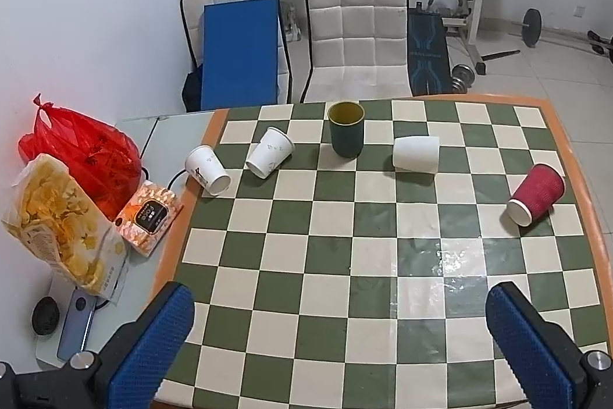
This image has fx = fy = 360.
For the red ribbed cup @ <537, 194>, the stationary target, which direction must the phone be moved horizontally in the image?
right
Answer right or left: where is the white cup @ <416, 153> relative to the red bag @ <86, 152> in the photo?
right
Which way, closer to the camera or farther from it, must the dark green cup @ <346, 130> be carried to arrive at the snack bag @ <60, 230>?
closer
